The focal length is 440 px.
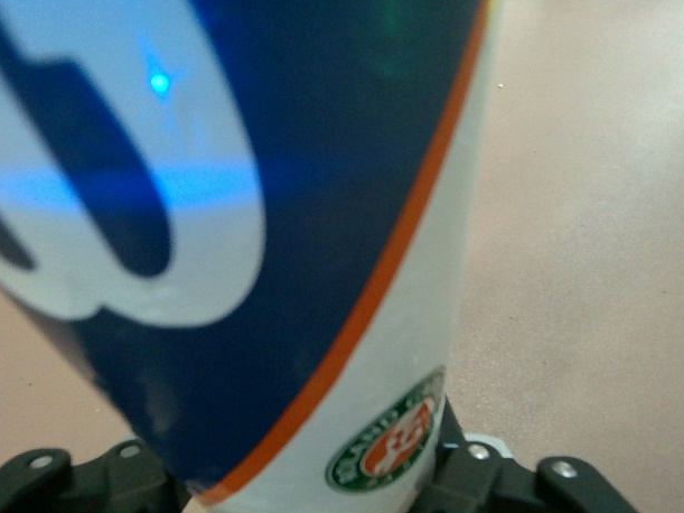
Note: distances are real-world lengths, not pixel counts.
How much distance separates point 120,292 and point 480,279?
0.735 ft

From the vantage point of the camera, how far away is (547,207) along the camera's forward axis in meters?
0.31

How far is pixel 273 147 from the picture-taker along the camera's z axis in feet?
0.20

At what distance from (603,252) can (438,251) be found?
252 mm

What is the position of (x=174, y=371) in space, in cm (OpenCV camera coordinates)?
(-2.8, 1.9, 7.3)

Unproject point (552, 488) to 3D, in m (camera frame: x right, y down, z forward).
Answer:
(0.038, 0.042, 0.077)

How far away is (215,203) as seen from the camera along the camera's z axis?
0.212ft

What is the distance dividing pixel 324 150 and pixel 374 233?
0.050 feet

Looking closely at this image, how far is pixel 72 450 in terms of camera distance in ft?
0.64

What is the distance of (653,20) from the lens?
1.976 ft

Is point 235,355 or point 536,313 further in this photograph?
point 536,313

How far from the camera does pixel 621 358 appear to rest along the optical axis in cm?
21.7

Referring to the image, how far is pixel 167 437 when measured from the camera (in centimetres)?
8.0

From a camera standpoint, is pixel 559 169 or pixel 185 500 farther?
pixel 559 169

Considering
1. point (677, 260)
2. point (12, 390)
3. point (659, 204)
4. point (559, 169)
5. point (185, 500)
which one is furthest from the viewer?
point (559, 169)

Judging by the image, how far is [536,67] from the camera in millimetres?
491

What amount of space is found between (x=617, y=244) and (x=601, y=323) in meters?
0.07
